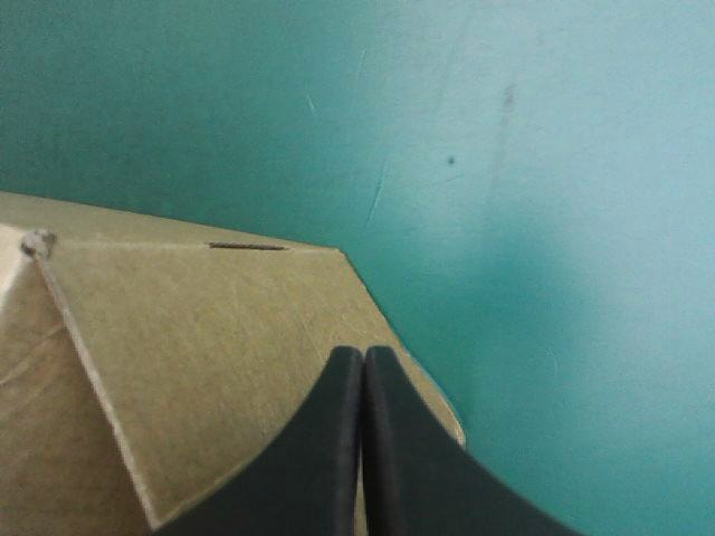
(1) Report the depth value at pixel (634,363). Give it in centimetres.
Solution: 23.7 centimetres
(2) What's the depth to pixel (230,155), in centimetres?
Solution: 28.5 centimetres
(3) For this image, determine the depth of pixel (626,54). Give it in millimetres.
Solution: 231 millimetres
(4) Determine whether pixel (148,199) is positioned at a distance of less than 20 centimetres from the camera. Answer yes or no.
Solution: no
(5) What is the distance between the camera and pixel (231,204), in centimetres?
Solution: 28.7 centimetres
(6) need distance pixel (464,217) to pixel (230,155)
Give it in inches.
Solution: 4.8 inches
